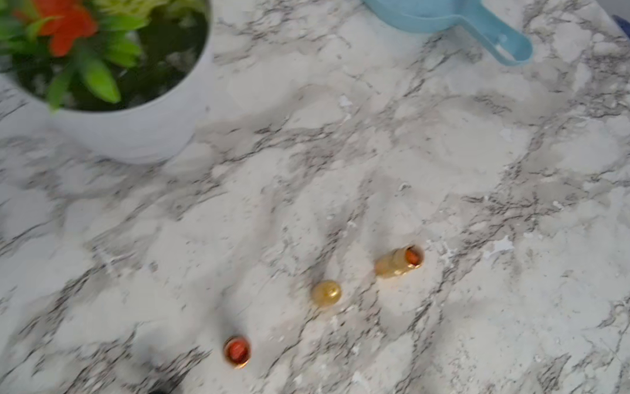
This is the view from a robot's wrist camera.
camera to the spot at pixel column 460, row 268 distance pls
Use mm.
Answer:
351 mm.
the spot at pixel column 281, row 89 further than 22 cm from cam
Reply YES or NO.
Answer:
YES.
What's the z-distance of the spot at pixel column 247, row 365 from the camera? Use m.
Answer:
0.29 m.
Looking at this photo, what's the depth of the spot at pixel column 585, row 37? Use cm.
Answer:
46 cm.
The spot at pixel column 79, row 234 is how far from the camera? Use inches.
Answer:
11 in.
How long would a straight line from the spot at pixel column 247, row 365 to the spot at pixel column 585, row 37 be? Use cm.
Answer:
49 cm.
